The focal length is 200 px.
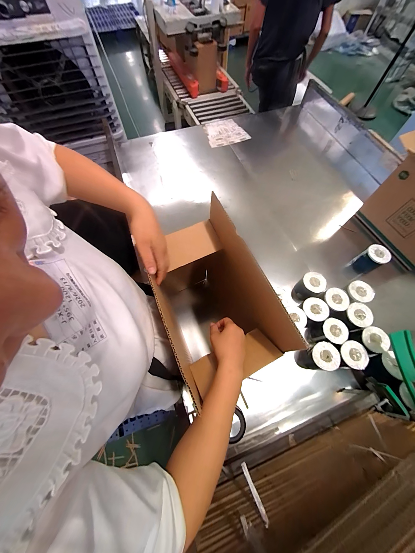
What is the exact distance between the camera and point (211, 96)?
1967 millimetres

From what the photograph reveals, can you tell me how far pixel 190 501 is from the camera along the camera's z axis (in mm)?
256

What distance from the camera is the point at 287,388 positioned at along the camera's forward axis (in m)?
0.80

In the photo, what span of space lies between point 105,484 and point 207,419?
0.16 metres

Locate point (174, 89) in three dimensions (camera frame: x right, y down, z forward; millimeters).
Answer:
(-335, -1893, 2030)

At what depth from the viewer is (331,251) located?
3.555 ft

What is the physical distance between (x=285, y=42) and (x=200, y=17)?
0.77 meters

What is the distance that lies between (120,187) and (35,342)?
29.5cm

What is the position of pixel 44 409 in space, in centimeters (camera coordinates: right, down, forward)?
(-15.0, 12.2, 18.5)

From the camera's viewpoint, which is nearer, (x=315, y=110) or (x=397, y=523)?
(x=397, y=523)

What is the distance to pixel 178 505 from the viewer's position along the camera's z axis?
0.25m

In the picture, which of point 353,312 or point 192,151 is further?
point 192,151

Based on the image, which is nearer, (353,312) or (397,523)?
(397,523)

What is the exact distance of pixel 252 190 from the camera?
1.22 m

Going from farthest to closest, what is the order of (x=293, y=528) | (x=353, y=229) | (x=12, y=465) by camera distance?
1. (x=353, y=229)
2. (x=293, y=528)
3. (x=12, y=465)

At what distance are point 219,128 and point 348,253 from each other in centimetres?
117.4

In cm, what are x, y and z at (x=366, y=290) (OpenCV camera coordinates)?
(62.4, 5.7, 78.6)

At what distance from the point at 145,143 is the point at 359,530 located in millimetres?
1781

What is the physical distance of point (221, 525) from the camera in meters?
0.41

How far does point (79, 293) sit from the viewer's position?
0.26 m

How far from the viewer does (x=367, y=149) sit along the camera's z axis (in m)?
1.21

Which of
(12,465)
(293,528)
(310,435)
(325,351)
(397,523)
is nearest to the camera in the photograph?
(12,465)

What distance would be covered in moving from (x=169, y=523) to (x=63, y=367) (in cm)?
21.3
